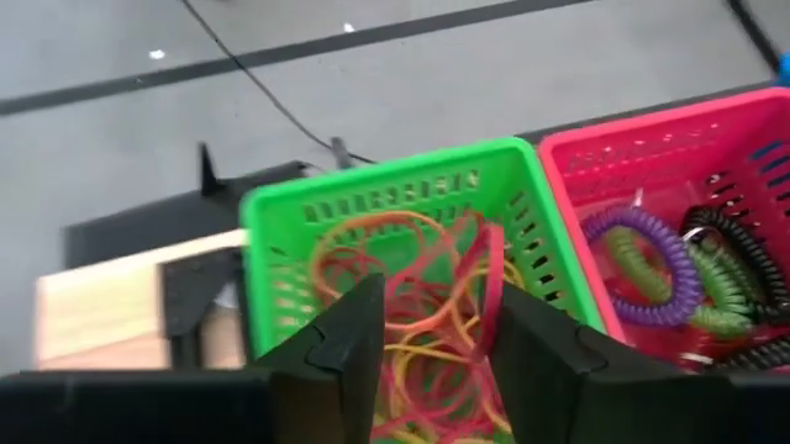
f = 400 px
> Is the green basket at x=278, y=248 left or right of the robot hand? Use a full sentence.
In the photo, the green basket at x=278, y=248 is found to the left of the gripper.
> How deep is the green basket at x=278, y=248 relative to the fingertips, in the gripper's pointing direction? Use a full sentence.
For the fingertips to be even with the green basket at x=278, y=248, the arm must advance 5.3 centimetres.
